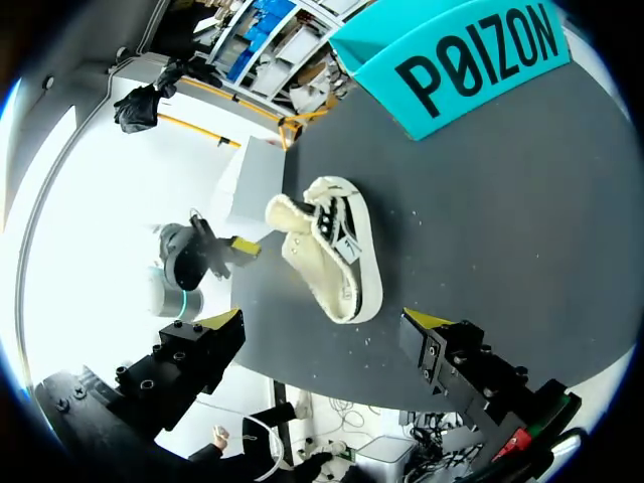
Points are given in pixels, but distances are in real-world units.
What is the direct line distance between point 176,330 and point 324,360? Straight line: 31.9 cm.
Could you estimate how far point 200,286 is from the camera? Depth: 135.6 cm.
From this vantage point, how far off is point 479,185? Its depth is about 20.4 cm.
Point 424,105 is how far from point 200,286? They're about 162.4 cm apart.
